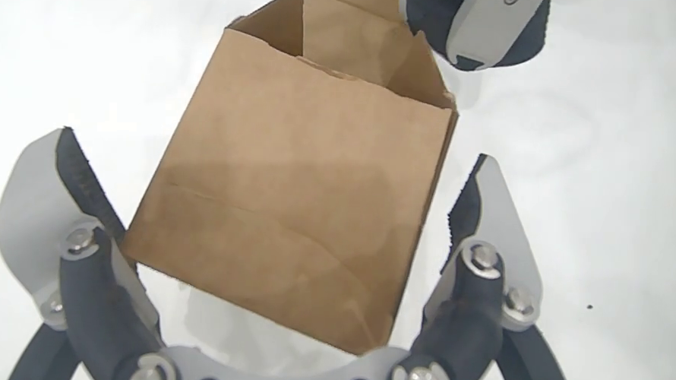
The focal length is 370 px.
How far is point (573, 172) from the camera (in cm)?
18.9
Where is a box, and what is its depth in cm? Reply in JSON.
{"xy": [285, 200], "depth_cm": 9.8}
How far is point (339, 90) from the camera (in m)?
0.110
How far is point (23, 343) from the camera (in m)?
0.159
